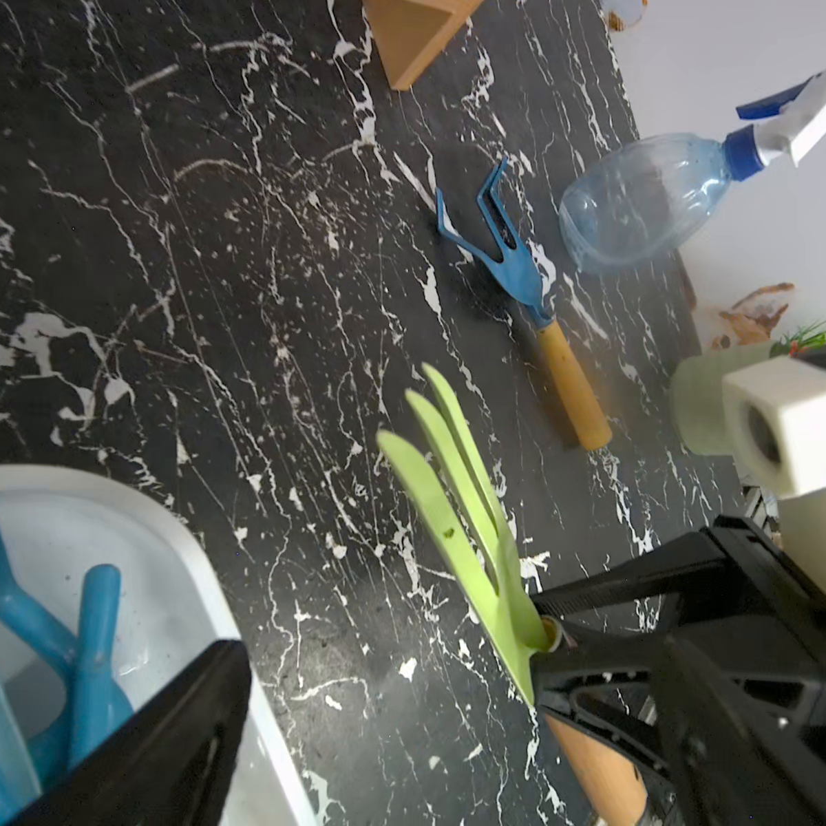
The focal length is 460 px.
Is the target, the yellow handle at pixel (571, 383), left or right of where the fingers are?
right
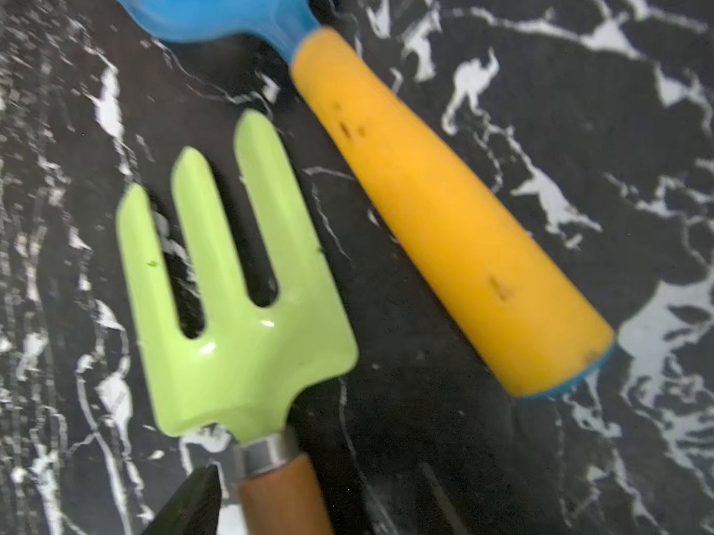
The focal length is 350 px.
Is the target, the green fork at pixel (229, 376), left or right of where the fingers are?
left
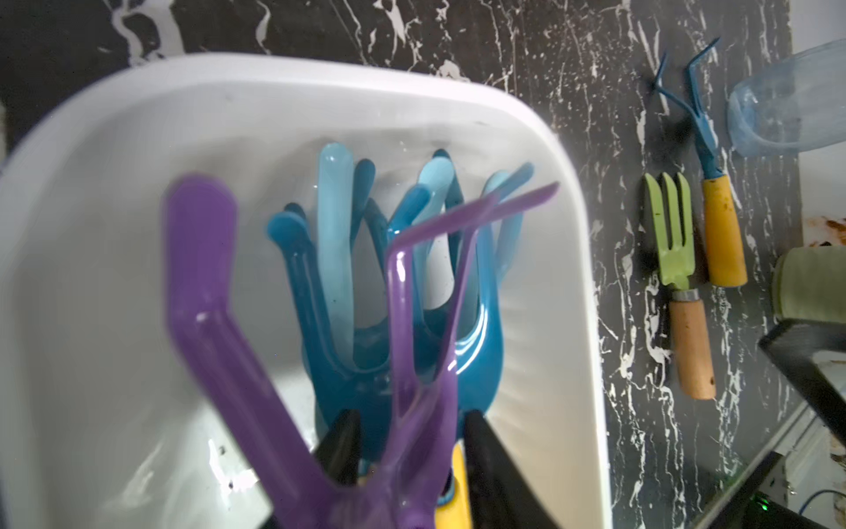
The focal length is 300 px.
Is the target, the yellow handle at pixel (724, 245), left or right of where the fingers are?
right
